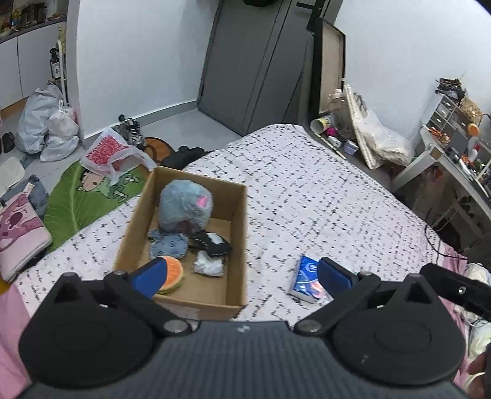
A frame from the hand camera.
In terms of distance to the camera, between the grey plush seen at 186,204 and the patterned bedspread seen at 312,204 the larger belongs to the patterned bedspread.
